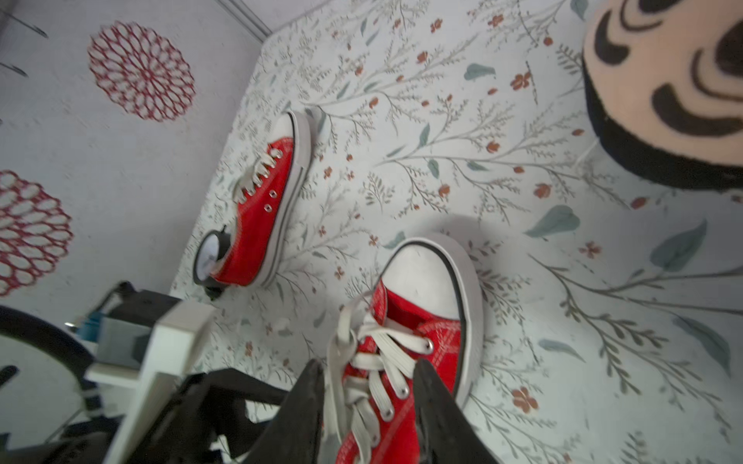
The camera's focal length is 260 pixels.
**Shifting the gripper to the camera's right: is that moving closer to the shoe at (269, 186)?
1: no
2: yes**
1

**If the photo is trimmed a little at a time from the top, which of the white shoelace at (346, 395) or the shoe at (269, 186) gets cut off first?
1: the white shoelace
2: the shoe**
2

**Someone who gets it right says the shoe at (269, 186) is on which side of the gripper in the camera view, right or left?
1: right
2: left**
2

